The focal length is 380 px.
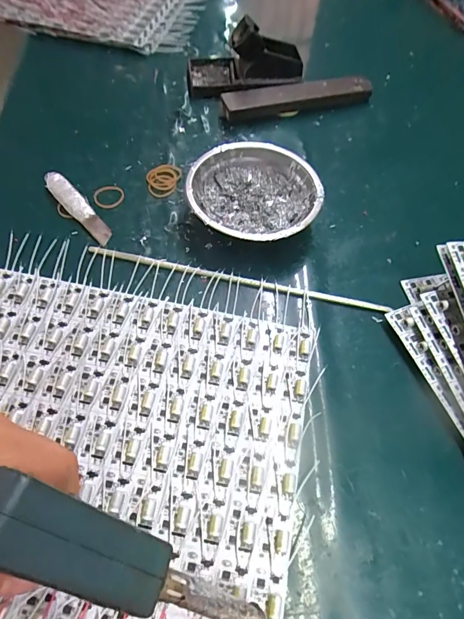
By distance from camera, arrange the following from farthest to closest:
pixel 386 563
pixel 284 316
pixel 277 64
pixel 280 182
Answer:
pixel 277 64
pixel 280 182
pixel 284 316
pixel 386 563

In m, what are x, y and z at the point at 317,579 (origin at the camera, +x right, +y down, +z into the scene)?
(0.054, 0.173, 0.243)

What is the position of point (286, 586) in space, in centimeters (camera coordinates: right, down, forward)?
(3.5, 17.5, 23.9)

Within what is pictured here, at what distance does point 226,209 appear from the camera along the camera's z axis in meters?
0.386

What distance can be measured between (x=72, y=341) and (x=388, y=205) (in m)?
0.349

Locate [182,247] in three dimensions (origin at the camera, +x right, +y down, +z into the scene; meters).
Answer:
(-0.048, -0.060, 0.369)

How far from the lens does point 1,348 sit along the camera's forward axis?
1.005 ft

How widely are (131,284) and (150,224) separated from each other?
0.252 ft

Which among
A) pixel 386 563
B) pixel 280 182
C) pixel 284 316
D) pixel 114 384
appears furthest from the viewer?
pixel 280 182

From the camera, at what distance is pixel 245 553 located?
9.68 inches

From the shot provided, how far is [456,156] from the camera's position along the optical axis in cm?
45.3

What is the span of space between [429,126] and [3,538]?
570mm

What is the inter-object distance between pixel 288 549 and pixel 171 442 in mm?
105

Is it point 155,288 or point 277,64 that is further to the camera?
point 277,64

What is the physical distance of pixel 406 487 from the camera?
0.882 ft

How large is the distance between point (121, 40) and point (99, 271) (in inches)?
15.53

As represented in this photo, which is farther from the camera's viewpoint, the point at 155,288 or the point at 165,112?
the point at 165,112

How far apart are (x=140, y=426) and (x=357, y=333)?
19.6cm

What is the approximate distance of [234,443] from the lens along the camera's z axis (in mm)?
280

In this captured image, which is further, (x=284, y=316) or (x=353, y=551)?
(x=284, y=316)

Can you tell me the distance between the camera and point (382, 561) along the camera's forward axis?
249 mm

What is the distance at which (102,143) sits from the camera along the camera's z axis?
44.1cm

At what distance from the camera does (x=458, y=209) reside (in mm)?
403
